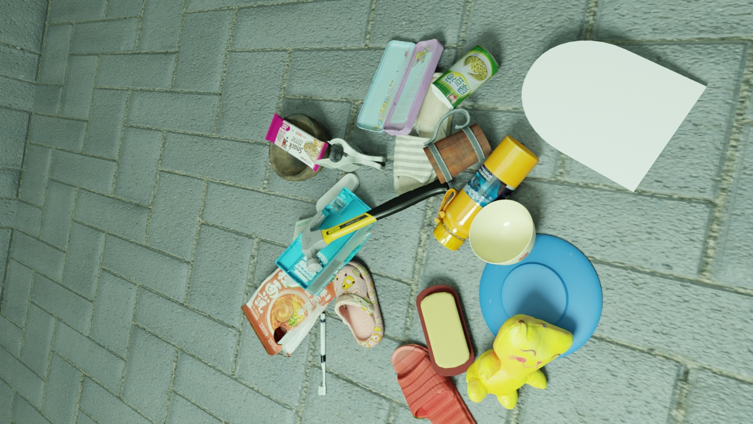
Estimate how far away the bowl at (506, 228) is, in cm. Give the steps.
Opposite edges: (468, 233), (536, 233)
Actual size ≈ 12.1 cm
Size in pixels = 536 - 468 = 68 px
Focal length ≈ 540 px
Distance = focal length × actual size / size in pixels = 540 × 12.1 / 68 = 96.1 cm
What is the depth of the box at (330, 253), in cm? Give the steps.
Opposite edges: (366, 203), (293, 280)
Actual size ≈ 22.6 cm
Size in pixels = √((366 - 293)² + (280 - 203)²) = 106 px
Distance = focal length × actual size / size in pixels = 540 × 22.6 / 106 = 115.1 cm
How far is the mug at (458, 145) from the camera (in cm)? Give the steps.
Opposite edges: (428, 159), (481, 128)
Actual size ≈ 11.8 cm
Size in pixels = √((481 - 428)² + (159 - 128)²) = 61 px
Distance = focal length × actual size / size in pixels = 540 × 11.8 / 61 = 104.5 cm
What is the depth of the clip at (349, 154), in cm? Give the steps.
Opposite edges: (315, 162), (385, 159)
Actual size ≈ 15.3 cm
Size in pixels = √((385 - 315)² + (162 - 159)²) = 70 px
Distance = focal length × actual size / size in pixels = 540 × 15.3 / 70 = 118.0 cm
